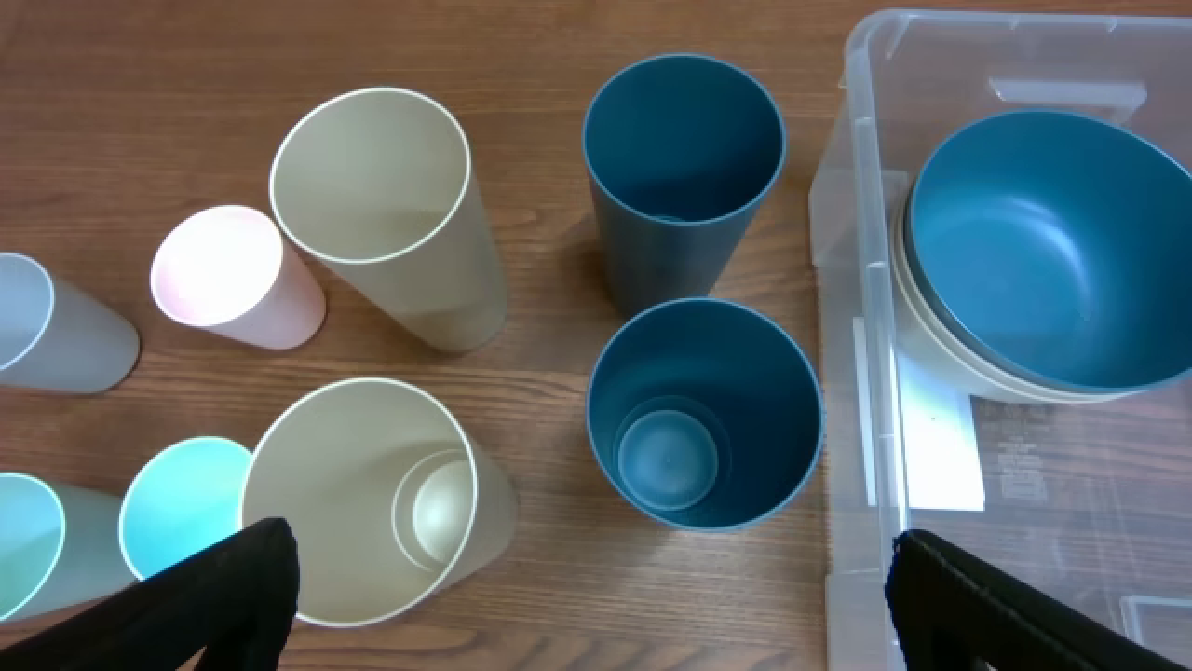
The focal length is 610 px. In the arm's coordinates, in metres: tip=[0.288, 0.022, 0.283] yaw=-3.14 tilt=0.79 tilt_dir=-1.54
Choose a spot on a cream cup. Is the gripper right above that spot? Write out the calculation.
Cream cup: pixel (364, 502)
Spot straight below the gripper: (605, 548)
Error right in the picture ≈ -0.132 m
Error up in the picture ≈ 0.022 m
Picture right, in the arm's axes = (cos(yaw), sin(yaw)) = (cos(-3.14), sin(-3.14)) = (-1.000, -0.002)
Picture up, in the arm's axes = (-sin(yaw), cos(yaw)) = (0.002, -1.000)
Move = error right × picture right + error up × picture up = -0.132 × (-1.000, -0.002) + 0.022 × (0.002, -1.000) = (0.132, -0.022) m
New position = tip + move = (0.288, 0.022) + (0.132, -0.022) = (0.420, 0.000) m
Length of the move = √(0.132² + (-0.022)²) = 0.134 m
Lined up (within 0.02 m)? 0.134 ≥ 0.02, so no
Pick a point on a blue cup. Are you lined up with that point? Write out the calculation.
Blue cup: pixel (704, 414)
Spot straight below the gripper: (605, 548)
Error right in the picture ≈ 0.060 m
Error up in the picture ≈ 0.079 m
Picture right, in the arm's axes = (cos(yaw), sin(yaw)) = (cos(-3.14), sin(-3.14)) = (-1.000, -0.002)
Picture up, in the arm's axes = (-sin(yaw), cos(yaw)) = (0.002, -1.000)
Move = error right × picture right + error up × picture up = 0.060 × (-1.000, -0.002) + 0.079 × (0.002, -1.000) = (-0.060, -0.079) m
New position = tip + move = (0.288, 0.022) + (-0.060, -0.079) = (0.228, -0.057) m
Length of the move = √((-0.060)² + (-0.079)²) = 0.099 m
Lined up (within 0.02 m)? 0.099 ≥ 0.02, so no
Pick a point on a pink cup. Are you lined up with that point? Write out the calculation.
Pink cup: pixel (235, 276)
Spot straight below the gripper: (605, 548)
Error right in the picture ≈ -0.227 m
Error up in the picture ≈ 0.152 m
Picture right, in the arm's axes = (cos(yaw), sin(yaw)) = (cos(-3.14), sin(-3.14)) = (-1.000, -0.002)
Picture up, in the arm's axes = (-sin(yaw), cos(yaw)) = (0.002, -1.000)
Move = error right × picture right + error up × picture up = -0.227 × (-1.000, -0.002) + 0.152 × (0.002, -1.000) = (0.227, -0.152) m
New position = tip + move = (0.288, 0.022) + (0.227, -0.152) = (0.515, -0.130) m
Length of the move = √(0.227² + (-0.152)²) = 0.273 m
Lined up (within 0.02 m)? 0.273 ≥ 0.02, so no
